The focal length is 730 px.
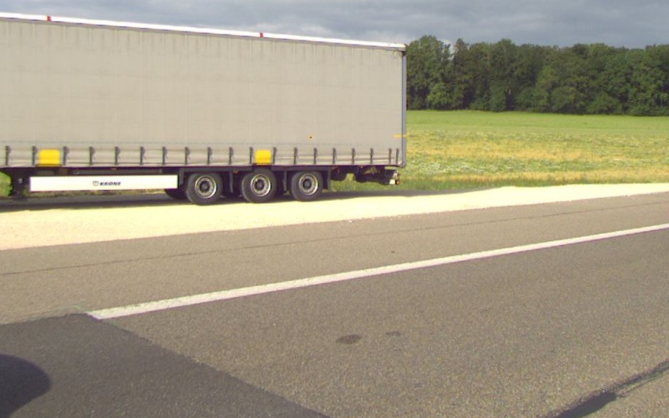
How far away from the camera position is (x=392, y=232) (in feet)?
39.3

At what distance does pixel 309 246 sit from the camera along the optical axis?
10.3 meters

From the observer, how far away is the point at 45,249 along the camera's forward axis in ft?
32.5

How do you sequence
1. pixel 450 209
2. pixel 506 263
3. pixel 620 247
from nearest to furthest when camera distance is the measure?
pixel 506 263 → pixel 620 247 → pixel 450 209

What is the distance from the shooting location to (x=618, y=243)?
11091mm

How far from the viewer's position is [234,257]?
30.3ft

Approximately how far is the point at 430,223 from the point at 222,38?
6.98 m

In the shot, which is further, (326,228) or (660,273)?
(326,228)

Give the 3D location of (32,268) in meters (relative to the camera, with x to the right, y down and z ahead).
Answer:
(-3.50, 0.65, 8.40)

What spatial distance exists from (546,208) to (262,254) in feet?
30.0

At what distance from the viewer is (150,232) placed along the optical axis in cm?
1200

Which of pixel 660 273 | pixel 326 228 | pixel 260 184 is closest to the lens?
pixel 660 273

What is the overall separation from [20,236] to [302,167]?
327 inches

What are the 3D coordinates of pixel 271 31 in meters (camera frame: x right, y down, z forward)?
(-1.54, -4.14, 17.28)

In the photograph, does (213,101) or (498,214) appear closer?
(498,214)

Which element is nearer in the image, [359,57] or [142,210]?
[142,210]

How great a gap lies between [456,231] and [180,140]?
740cm

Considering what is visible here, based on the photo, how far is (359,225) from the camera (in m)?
13.0

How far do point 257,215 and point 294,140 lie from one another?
3793 millimetres

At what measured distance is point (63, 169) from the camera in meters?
16.1

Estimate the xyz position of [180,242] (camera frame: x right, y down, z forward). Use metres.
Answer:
(-2.27, 0.47, 10.69)

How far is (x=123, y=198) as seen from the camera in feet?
64.8

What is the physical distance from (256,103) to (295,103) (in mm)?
1028
